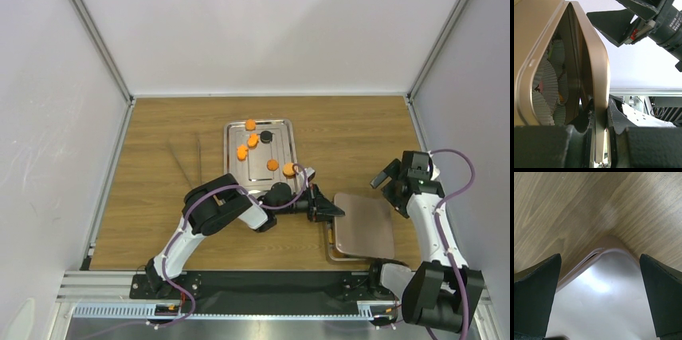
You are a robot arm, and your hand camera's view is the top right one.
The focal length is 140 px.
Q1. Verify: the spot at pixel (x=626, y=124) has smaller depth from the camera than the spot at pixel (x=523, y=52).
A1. yes

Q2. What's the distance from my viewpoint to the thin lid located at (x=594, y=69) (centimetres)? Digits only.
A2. 9.6

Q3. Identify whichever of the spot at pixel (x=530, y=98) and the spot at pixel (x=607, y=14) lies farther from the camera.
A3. spot at pixel (x=607, y=14)

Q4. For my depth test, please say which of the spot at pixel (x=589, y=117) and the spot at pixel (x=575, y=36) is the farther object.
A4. spot at pixel (x=575, y=36)

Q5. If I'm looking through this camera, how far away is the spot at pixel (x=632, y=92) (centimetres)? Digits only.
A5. 74.2

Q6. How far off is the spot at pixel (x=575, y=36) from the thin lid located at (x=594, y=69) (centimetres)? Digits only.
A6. 16.3

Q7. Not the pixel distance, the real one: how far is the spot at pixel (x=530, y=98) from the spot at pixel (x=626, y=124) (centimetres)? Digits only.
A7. 5.9

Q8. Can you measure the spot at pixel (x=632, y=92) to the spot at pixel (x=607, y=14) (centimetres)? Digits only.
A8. 54.8

